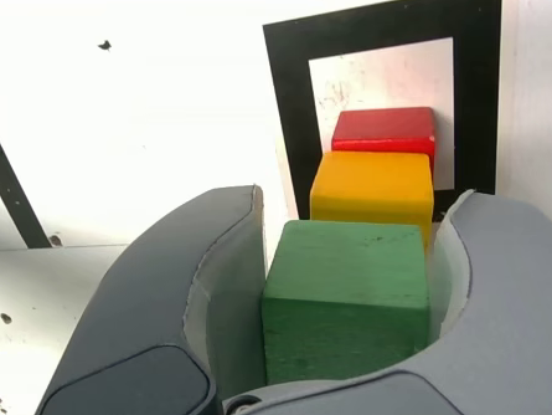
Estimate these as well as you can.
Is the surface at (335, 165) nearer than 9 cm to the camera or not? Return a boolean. False
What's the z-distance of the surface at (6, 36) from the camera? ~24.9 cm
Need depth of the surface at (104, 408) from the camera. ~6.5 cm
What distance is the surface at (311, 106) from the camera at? ~23.4 cm
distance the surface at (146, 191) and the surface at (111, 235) ~4.4 cm
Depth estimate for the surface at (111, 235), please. ~29.8 cm
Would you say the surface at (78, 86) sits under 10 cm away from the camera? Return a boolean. False
